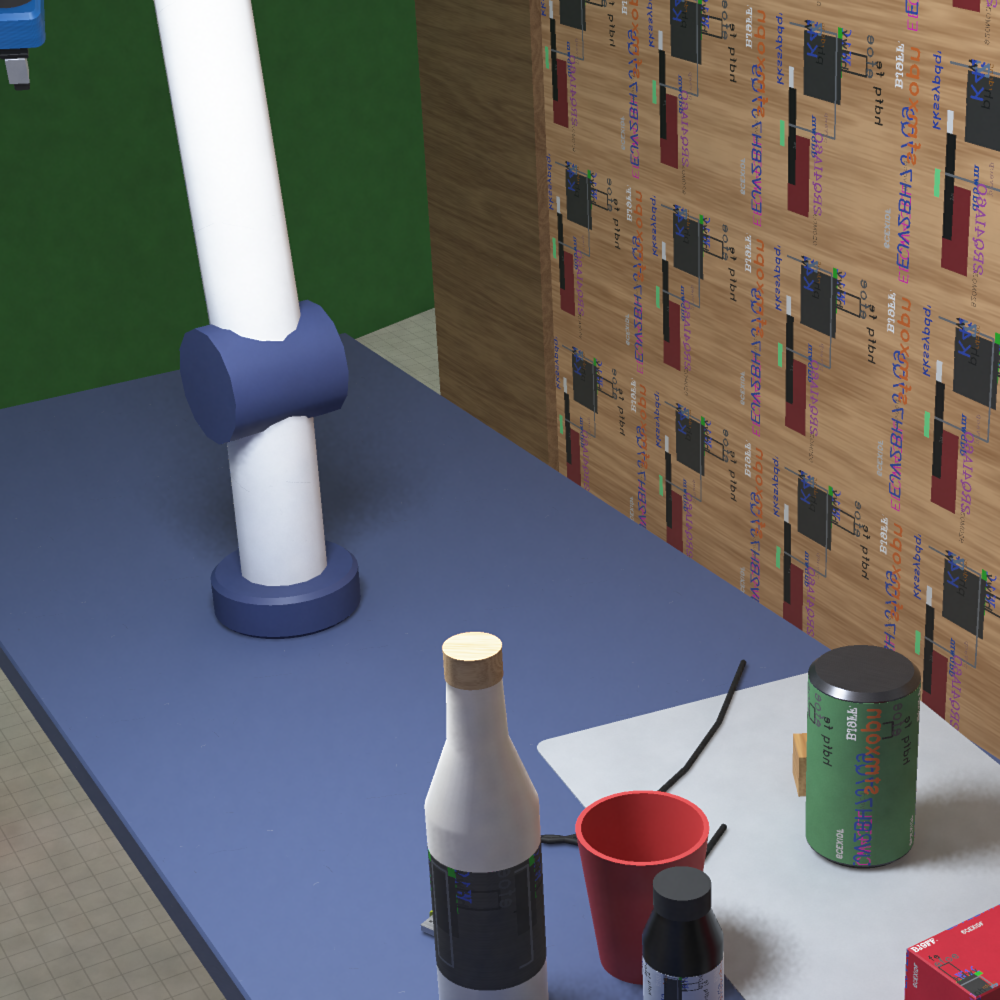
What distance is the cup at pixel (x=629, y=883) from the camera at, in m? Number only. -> 1.08
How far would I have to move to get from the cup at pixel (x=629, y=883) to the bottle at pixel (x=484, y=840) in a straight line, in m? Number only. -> 0.11
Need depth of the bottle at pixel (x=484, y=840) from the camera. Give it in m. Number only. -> 1.02
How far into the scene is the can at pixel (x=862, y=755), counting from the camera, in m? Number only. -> 1.17
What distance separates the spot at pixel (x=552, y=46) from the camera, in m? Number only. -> 2.14
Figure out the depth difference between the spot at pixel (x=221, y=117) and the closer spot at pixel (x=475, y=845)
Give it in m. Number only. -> 0.37
